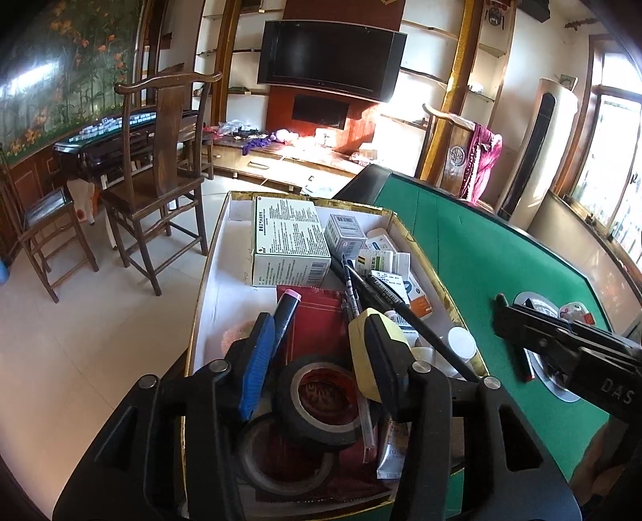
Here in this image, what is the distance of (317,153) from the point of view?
6.641ft

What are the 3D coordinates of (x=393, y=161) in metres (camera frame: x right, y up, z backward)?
(0.686, 0.918, -2.042)

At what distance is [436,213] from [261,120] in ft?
7.56

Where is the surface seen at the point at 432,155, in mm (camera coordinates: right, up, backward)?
(922, 866, -1715)

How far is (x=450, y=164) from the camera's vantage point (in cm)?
100.2

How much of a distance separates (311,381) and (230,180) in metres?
2.30

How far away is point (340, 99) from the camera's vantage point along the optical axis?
184.2 centimetres

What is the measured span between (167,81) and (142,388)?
3.039 feet

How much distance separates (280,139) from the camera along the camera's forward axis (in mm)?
2094

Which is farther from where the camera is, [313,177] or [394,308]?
[313,177]

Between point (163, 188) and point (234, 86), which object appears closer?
point (163, 188)

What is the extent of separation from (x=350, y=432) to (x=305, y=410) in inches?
1.06

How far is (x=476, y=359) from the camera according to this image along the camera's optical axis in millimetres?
177

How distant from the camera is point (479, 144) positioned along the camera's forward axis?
0.91 meters

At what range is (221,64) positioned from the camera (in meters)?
1.78

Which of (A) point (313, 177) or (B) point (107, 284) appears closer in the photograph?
(B) point (107, 284)

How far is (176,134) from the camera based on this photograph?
2.503 feet
